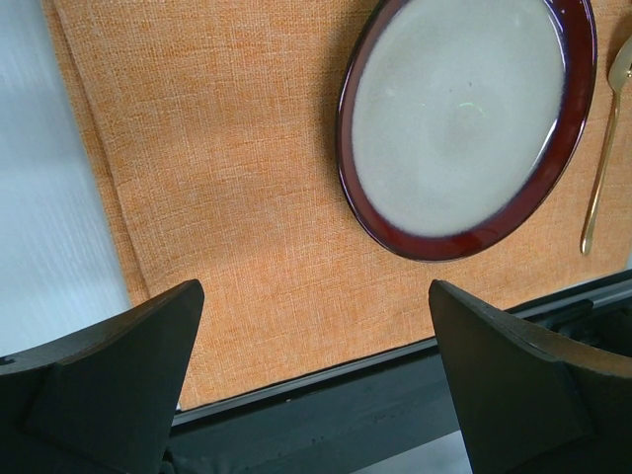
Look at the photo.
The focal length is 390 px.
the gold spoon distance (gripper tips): 31.7 cm
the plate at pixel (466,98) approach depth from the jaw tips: 15.3 cm
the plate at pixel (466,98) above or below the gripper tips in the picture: above
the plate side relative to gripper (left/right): right
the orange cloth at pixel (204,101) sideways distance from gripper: left 5.9 cm
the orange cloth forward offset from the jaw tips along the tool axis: 10.6 cm
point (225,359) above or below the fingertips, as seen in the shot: below
